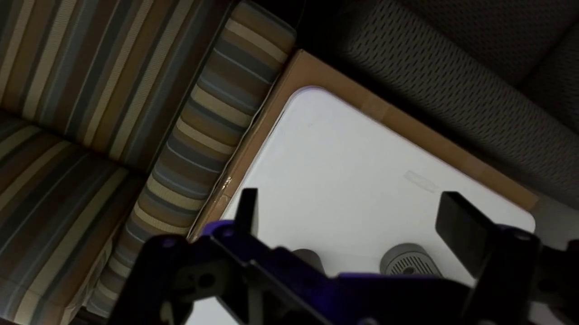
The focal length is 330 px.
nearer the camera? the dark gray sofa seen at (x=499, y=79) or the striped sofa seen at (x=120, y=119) The dark gray sofa.
